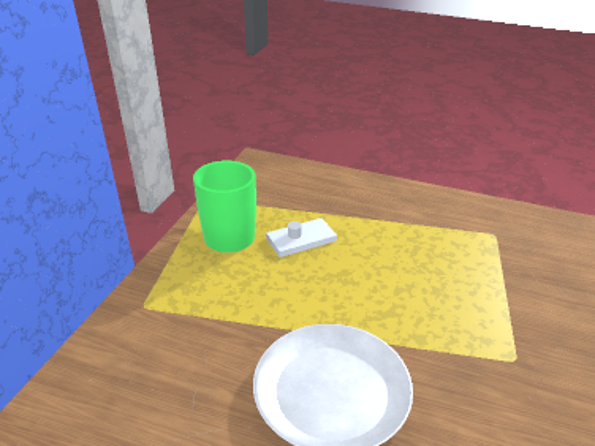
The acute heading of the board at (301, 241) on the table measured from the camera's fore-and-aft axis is 64°.
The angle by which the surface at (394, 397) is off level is 24°.
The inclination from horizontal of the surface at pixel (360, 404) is 0°.
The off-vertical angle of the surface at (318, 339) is 62°.
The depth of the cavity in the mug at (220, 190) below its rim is 10 cm.
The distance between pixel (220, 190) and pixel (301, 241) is 14 cm.
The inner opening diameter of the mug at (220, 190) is 7 cm.
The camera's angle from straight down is 54°.
